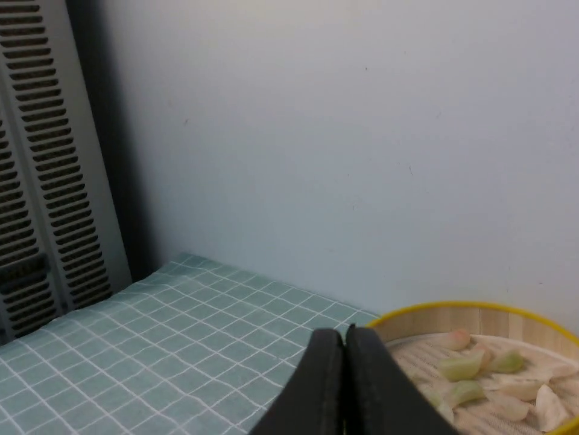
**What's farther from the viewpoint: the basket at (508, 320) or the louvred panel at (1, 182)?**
the louvred panel

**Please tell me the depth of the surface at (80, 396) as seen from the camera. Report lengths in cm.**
65.1 cm

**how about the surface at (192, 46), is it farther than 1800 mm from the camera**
no

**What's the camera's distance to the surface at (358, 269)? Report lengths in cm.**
76.0 cm

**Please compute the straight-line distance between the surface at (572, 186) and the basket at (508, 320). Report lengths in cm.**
17.2 cm

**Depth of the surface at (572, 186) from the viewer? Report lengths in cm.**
53.2 cm

